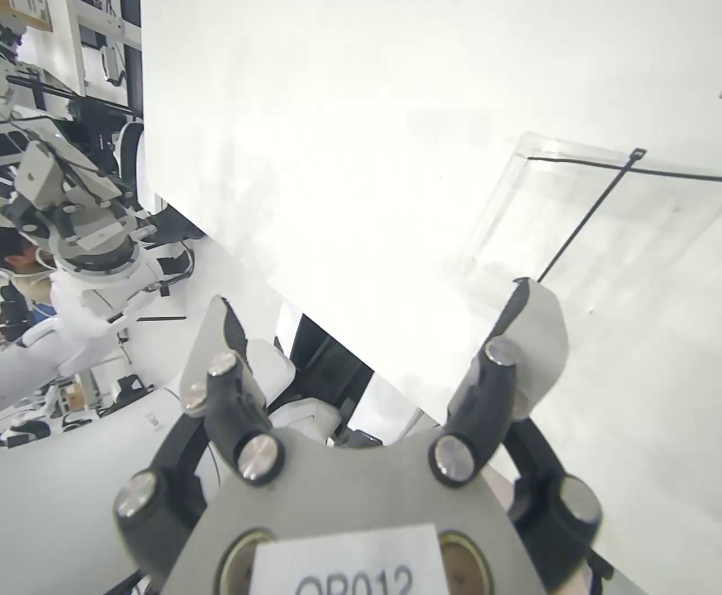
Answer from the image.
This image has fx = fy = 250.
which one closer to camera, the surface at 475,423 or the surface at 271,190?
surface at 475,423
Work out whether the surface at 438,316 or the surface at 268,220 is the more distant one.
surface at 268,220
Could you estimate how far the surface at 338,273 is from the camera in cm? A rough figure will do. Number only.
31
How far off is the surface at 475,423 from the surface at 93,207 in cm? A rough figure will do. Number only.
36
Roughly how far is the surface at 271,190 from the surface at 438,316 in the actual scene in cm? A rough figure will do. Number only.
29
